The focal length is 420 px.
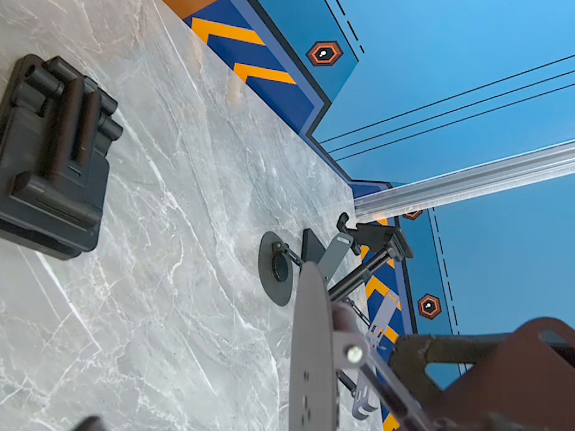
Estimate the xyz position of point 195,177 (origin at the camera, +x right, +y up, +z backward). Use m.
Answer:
(-0.091, 0.036, -0.415)

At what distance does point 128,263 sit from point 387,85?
0.431 meters

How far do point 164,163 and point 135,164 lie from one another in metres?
0.037

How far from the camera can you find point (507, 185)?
2.637 feet

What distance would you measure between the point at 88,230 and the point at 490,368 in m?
0.232

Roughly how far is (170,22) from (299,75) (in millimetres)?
191

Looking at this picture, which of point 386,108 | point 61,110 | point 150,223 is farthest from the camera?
point 386,108

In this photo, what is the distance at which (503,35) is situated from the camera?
516 mm

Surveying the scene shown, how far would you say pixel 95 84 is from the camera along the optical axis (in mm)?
288

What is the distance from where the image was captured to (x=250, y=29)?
489 millimetres

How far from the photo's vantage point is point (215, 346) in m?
0.391

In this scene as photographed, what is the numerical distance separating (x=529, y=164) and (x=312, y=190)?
1.393 ft

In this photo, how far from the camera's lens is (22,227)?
0.763ft

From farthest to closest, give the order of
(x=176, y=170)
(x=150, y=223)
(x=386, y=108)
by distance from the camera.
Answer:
(x=386, y=108) → (x=176, y=170) → (x=150, y=223)

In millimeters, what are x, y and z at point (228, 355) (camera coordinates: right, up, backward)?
(-56, -124, -404)

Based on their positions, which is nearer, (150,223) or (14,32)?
(14,32)

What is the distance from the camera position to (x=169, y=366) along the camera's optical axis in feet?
1.108

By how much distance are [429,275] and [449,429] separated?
76.8cm

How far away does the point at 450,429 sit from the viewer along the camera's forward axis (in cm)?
11.8

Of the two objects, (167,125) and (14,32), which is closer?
(14,32)

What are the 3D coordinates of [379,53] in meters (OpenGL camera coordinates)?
(0.119, 0.197, -0.534)

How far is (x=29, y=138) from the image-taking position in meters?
0.247

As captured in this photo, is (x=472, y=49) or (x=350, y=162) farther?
(x=350, y=162)
